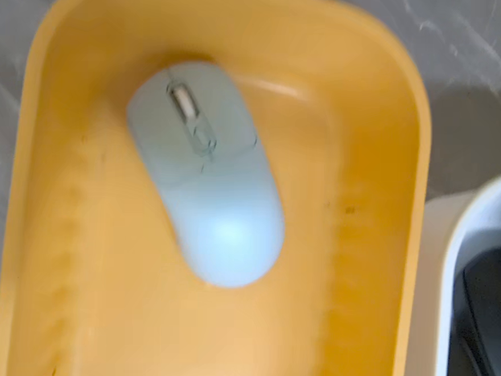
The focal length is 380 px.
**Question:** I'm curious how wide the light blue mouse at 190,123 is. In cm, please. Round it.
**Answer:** 5

